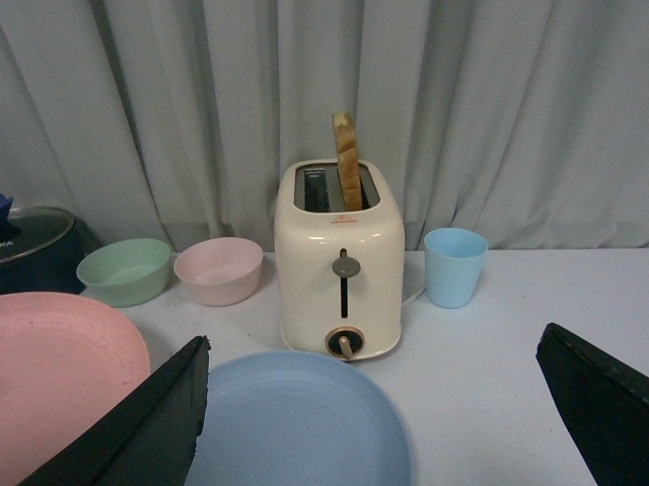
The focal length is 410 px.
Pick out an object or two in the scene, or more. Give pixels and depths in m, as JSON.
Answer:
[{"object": "blue plate", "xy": [305, 426], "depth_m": 0.365}, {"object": "light blue cup", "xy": [455, 265], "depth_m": 0.468}]

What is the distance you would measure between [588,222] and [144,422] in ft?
2.213

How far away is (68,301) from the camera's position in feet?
1.469

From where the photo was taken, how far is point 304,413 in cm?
37.7

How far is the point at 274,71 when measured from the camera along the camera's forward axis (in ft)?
1.554

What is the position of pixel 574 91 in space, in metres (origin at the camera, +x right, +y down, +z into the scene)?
(0.307, -0.193, 0.491)

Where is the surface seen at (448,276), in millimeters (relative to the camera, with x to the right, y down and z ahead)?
(147, 35, 481)

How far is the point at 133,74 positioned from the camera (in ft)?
1.613

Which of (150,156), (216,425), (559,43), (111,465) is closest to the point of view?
(111,465)

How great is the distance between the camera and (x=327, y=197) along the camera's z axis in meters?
0.447

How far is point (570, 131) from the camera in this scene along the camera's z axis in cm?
51.7

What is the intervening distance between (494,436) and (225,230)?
437mm

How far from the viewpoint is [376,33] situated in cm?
44.0

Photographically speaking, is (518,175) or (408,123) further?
(518,175)

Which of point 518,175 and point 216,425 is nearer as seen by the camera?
point 216,425

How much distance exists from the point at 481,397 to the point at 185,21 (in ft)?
1.669

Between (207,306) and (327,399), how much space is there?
0.218m

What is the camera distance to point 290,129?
503 millimetres
